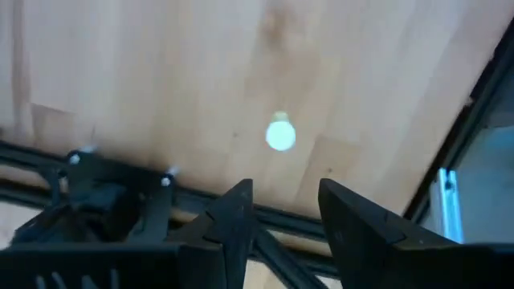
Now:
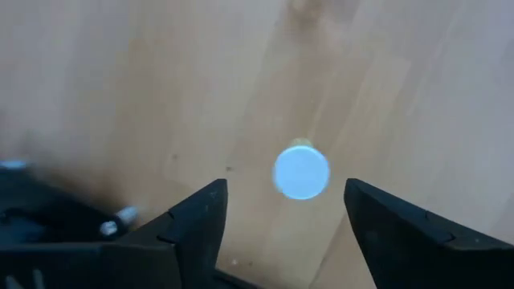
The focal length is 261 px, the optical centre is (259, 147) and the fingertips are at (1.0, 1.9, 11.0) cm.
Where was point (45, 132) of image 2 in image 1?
[105, 127]
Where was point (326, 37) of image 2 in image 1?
[290, 45]
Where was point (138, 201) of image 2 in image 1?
[179, 161]
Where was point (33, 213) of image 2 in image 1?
[114, 179]
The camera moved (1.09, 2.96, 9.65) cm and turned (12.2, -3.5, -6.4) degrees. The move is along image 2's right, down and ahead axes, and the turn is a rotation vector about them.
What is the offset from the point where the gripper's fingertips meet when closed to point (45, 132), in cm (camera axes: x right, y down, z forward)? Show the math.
Match in image 1: (105, 127)
Lens distortion: small
With the camera's turn undone = (105, 127) rotated by (-12.2, 3.5, 6.4) degrees = (126, 167)
Disparity in x = 126 - 45 = 81 px
Pixels from centre = 126 - 259 = -133 px
Depth = (focal length · move right - pixels from centre · move ahead) / disparity = (261 · 1.09 - (-133) · 9.65) / 81 = (284.49 - (-1283.45)) / 81 = 1567.94 / 81 = 19.4 cm
Right of the camera ≈ -16.1 cm
Down from the camera ≈ -1.1 cm
Offset = (right, down, depth) - fingertips = (-16.1, -1.1, 19.4) - (1.0, 1.9, 11.0) = (-17.1, -3.0, 8.4) cm
Between the fingers? no
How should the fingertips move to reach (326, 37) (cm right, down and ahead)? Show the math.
Match in image 1: (290, 45)
Lens distortion: small
With the camera's turn undone = (290, 45) rotated by (-12.2, 3.5, 6.4) degrees = (312, 109)
Disparity in y = 109 - 37 = 72 px
Pixels from centre = 109 - 147 = -38 px
Depth = (focal length · move down - pixels from centre · move ahead) / disparity = (261 · 2.96 - (-38) · 9.65) / 72 = (772.56 - (-366.7)) / 72 = 1139.26 / 72 = 15.8 cm
Right of the camera = (x - centre x) · depth / focal length = (326 - 259) · 15.8 / 261 = 4.1 cm
Down from the camera = (y - centre y) · depth / focal length = (37 - 147) · 15.8 / 261 = -6.7 cm
Offset = (right, down, depth) - fingertips = (4.1, -6.7, 15.8) - (1.0, 1.9, 11.0) = (3.1, -8.6, 4.8) cm
Between the fingers? no
